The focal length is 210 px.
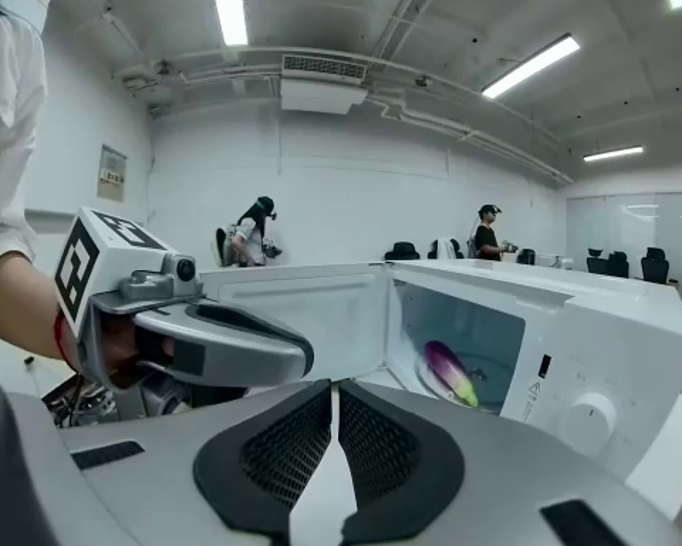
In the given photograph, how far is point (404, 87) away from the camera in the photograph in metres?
2.225

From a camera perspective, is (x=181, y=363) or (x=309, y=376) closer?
(x=181, y=363)

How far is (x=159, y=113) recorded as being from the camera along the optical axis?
6.291 feet

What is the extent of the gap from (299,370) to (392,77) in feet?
10.686

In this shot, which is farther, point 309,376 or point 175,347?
point 309,376

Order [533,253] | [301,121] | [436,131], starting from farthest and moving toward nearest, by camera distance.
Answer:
[533,253] > [436,131] > [301,121]

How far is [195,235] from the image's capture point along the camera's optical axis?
2310 millimetres

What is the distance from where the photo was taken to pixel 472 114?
2.538 metres

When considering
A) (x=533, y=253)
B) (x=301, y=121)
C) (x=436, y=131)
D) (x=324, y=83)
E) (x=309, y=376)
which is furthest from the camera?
(x=533, y=253)

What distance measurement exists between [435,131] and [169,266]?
12.451 ft

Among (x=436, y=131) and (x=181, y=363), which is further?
(x=436, y=131)

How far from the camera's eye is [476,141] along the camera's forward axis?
270.2 cm

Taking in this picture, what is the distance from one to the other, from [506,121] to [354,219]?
10.197 feet

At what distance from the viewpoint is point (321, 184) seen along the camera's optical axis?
2623mm

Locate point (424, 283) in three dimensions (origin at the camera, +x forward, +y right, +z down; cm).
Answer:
(32.2, 12.9, 1.6)

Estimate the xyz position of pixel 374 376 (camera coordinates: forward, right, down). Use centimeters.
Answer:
(45.0, 7.5, 23.0)

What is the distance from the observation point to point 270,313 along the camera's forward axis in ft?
1.181

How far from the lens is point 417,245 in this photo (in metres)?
2.975

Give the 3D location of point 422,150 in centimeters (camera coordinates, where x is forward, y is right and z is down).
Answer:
(281.9, 121.3, -181.3)

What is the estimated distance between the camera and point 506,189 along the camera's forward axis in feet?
10.522

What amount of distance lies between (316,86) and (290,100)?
41.5 cm

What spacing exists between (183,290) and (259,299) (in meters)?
0.206

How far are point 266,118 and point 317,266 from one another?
9.637ft
